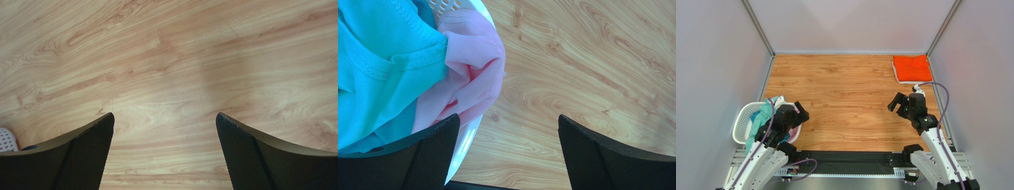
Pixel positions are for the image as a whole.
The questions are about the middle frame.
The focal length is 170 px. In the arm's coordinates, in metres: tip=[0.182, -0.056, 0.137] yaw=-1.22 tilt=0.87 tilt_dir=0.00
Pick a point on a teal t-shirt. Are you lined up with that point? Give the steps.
Teal t-shirt: at (377, 59)
Spot straight below the gripper: (477, 101)
Gap right in the image ≈ -0.092 m
Gap up in the image ≈ 0.045 m
Image right, in the arm's axes = (cos(yaw), sin(yaw)) = (cos(-1.22), sin(-1.22)) = (0.344, -0.939)
Image up, in the arm's axes = (-sin(yaw), cos(yaw)) = (0.939, 0.344)
Move = gap right × image right + gap up × image up = -0.092 × (0.344, -0.939) + 0.045 × (0.939, 0.344) = (0.011, 0.102) m
Target = tip + move = (0.182, -0.056) + (0.011, 0.102) = (0.193, 0.046) m
Distance to move = √(0.011² + 0.102²) = 0.103 m
Lined up (within 0.02 m)? 0.103 ≥ 0.02, so no
